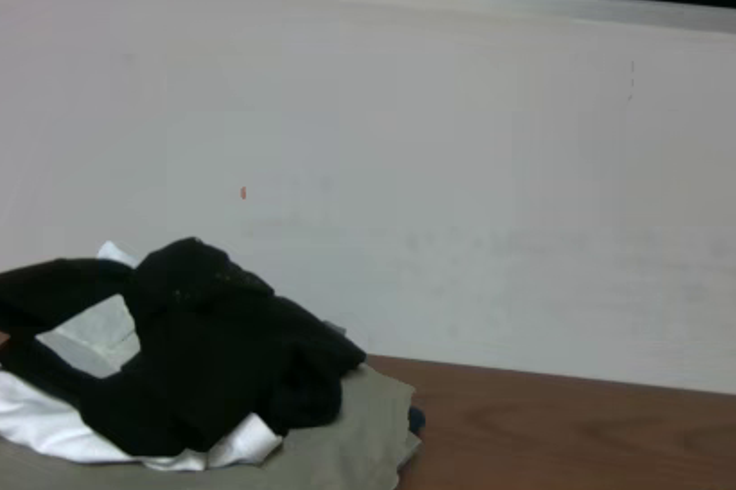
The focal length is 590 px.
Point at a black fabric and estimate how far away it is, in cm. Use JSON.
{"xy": [239, 356], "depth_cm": 36.5}
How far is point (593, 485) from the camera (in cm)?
48.5
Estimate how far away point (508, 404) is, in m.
0.588
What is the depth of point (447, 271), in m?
0.616
